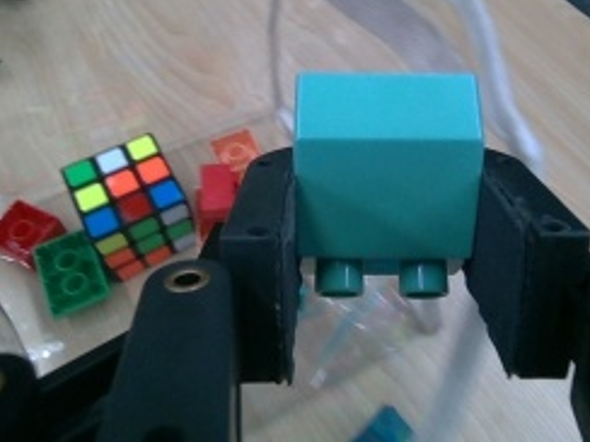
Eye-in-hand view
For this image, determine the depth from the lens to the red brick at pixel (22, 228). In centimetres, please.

31.7 cm

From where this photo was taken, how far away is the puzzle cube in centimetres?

29.1 cm

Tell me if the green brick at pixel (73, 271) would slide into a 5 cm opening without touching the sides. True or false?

true

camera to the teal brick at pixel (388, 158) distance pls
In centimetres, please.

9.2 cm

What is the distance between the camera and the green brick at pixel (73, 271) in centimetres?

30.1 cm

